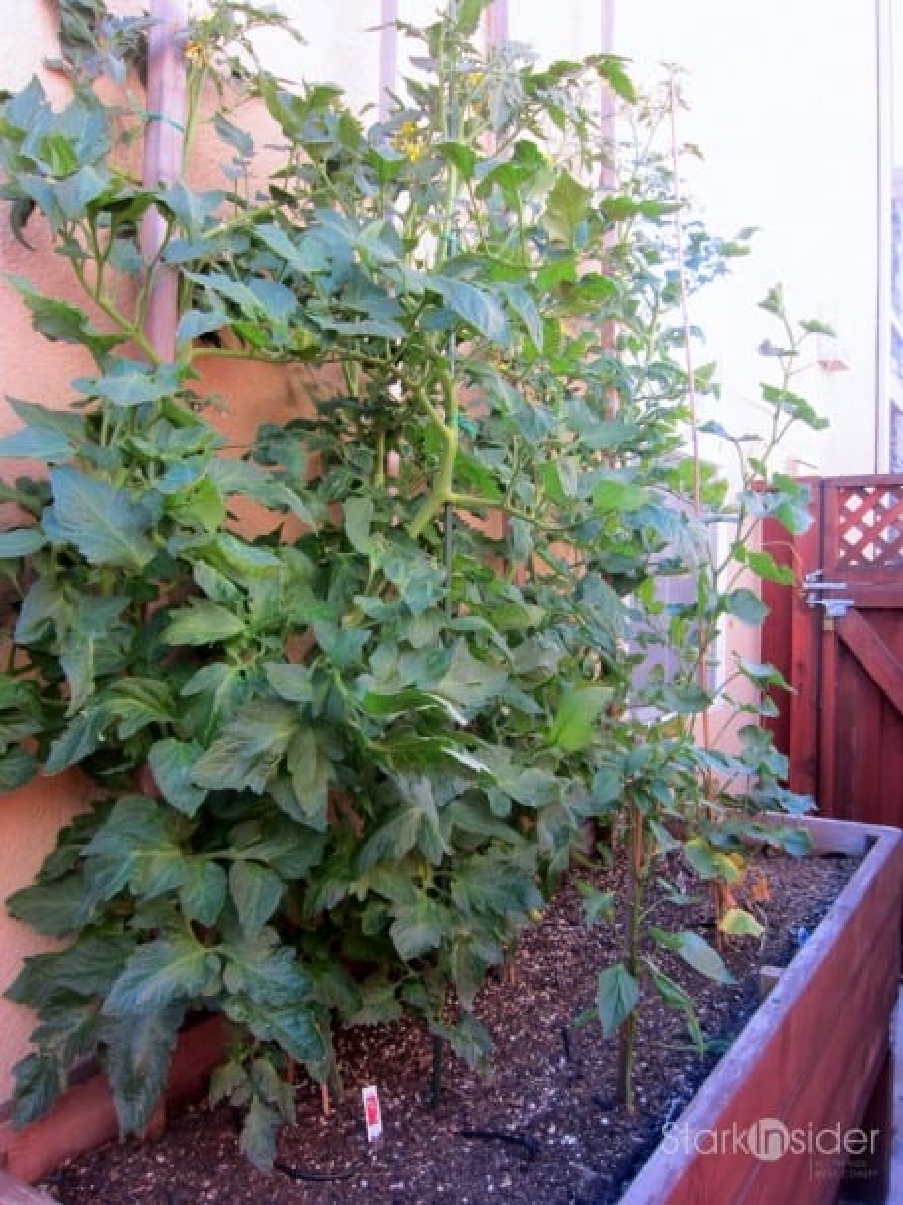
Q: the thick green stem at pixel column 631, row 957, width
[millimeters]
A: 16
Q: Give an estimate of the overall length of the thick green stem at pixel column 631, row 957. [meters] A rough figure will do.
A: 0.42
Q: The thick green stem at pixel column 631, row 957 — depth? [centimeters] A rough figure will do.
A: 183
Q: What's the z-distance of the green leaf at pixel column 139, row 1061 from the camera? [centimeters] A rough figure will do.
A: 139
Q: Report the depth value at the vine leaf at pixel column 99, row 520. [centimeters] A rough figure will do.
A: 138
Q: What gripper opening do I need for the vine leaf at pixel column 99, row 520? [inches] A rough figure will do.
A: 3
